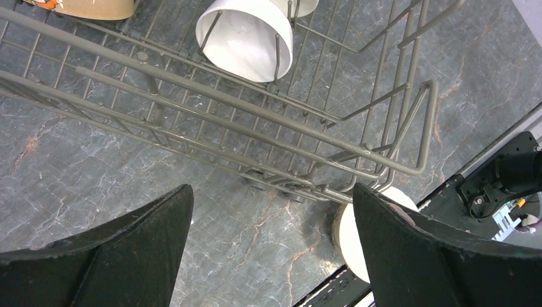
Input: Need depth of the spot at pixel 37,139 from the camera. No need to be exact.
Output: 0.31m.
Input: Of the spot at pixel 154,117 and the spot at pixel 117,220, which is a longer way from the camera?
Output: The spot at pixel 154,117.
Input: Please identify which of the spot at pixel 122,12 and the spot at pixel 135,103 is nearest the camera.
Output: The spot at pixel 122,12.
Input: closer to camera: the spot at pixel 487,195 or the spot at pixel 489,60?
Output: The spot at pixel 487,195.
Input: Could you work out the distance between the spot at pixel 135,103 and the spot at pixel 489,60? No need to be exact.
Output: 0.61m.
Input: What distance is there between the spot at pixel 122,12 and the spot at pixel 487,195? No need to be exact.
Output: 0.56m.
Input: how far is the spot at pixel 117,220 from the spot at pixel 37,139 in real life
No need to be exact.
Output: 0.31m.
